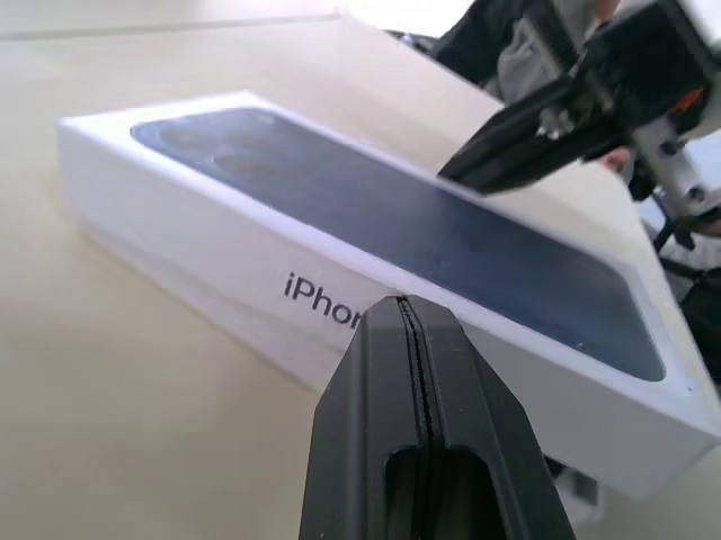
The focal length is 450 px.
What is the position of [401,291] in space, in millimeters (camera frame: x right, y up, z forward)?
(9, -5, 101)

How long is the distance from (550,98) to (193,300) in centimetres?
14.7

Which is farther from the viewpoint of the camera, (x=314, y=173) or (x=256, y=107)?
(x=256, y=107)

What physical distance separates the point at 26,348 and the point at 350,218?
85mm

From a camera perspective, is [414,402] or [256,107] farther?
[256,107]

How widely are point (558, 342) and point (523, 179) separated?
9.8 cm

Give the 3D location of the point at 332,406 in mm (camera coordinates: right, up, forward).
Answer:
(-4, -20, 66)

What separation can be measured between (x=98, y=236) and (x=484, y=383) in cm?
11.5

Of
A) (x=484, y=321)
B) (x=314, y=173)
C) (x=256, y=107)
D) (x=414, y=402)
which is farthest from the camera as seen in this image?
(x=256, y=107)

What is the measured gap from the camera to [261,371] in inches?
4.76

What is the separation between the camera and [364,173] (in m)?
0.160

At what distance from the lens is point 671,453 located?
0.100 metres

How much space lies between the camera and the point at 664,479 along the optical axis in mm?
102

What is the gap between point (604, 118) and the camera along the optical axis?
16.2cm

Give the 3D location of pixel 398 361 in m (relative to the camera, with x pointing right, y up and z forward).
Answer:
(0.006, -0.014, 0.070)

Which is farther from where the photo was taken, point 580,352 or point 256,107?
point 256,107

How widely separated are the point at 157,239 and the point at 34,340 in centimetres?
3.7

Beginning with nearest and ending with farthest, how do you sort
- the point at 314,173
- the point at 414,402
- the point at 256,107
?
the point at 414,402, the point at 314,173, the point at 256,107

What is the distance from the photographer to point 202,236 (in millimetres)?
113

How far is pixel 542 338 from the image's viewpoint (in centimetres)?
10.4

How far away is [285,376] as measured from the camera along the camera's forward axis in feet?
0.403

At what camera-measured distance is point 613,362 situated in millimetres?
107

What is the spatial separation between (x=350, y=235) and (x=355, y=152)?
7.4 cm
